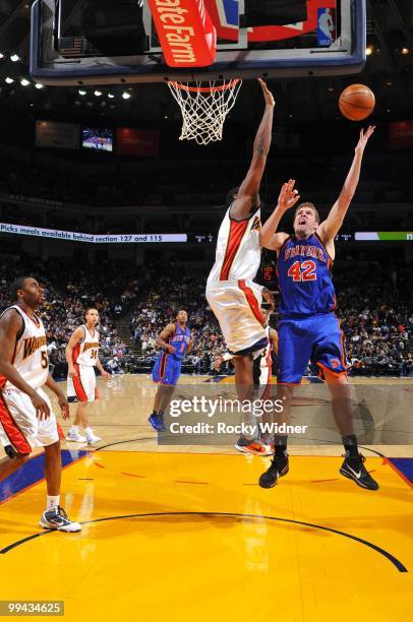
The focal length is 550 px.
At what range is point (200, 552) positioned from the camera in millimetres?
3744

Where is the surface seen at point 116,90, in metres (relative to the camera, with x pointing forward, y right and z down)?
(24.70, -4.06, -9.93)

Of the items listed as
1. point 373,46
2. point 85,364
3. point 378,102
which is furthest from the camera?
point 378,102

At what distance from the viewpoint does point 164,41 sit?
413cm

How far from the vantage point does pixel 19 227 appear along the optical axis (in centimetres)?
2491

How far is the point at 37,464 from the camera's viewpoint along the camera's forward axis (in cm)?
616

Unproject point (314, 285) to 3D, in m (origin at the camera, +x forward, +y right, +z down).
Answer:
(4.06, 0.80, -0.19)

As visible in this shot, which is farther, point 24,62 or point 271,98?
point 24,62

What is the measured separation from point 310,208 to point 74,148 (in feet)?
87.3

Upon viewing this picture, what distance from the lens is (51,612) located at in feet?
9.32

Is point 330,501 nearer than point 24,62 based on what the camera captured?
Yes

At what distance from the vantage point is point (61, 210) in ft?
92.4

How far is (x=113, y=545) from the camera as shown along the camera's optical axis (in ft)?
12.7

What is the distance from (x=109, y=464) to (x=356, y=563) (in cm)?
341

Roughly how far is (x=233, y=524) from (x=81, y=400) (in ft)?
12.6

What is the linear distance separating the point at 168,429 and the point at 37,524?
4.24 meters

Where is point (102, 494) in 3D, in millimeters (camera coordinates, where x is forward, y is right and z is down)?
(5145, -979, 1724)

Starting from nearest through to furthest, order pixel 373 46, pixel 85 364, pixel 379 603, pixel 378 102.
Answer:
1. pixel 379 603
2. pixel 85 364
3. pixel 373 46
4. pixel 378 102

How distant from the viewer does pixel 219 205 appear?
2775 centimetres

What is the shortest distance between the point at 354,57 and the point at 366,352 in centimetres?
1630

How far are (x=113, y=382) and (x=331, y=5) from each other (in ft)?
44.4

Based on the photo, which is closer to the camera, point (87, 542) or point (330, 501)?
point (87, 542)

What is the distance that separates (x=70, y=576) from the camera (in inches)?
130
